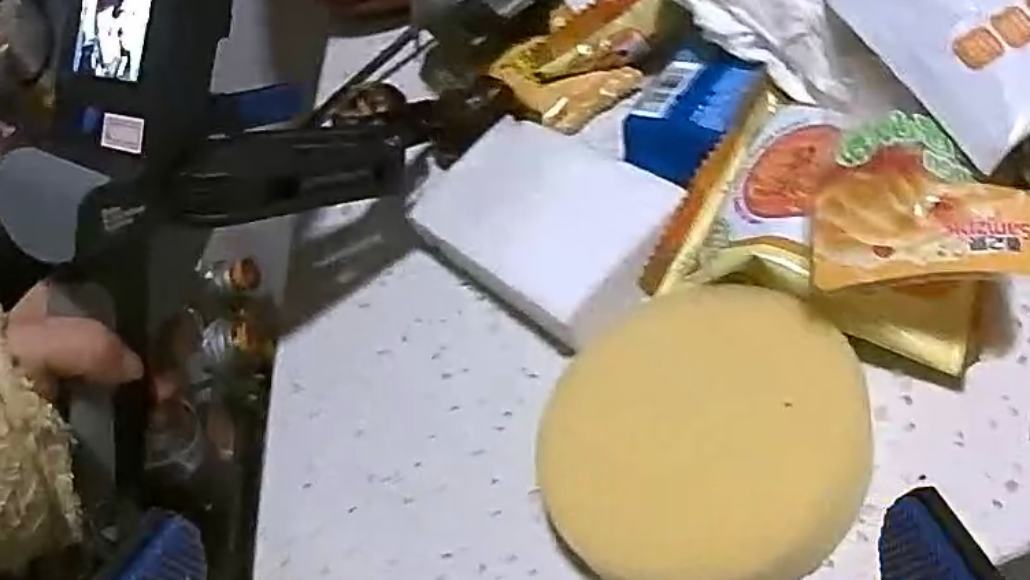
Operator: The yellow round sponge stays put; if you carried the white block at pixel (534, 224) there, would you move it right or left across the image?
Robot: right
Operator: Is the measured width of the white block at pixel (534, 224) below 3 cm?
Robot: no
